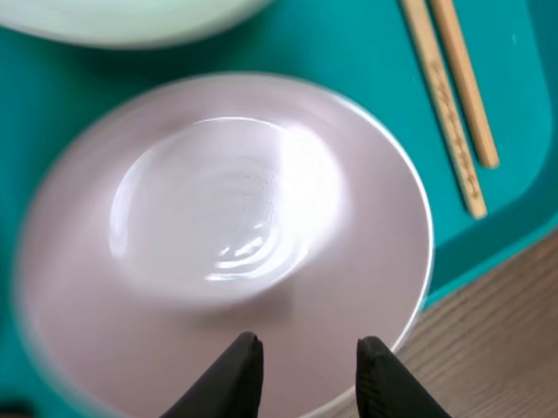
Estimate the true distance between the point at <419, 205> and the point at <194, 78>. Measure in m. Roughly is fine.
Roughly 0.09 m in a straight line.

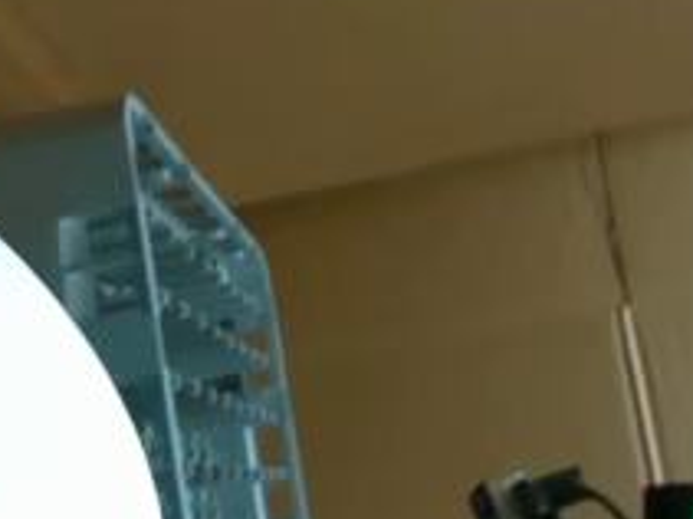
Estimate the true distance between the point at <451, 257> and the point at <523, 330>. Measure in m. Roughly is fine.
Roughly 0.11 m in a straight line.

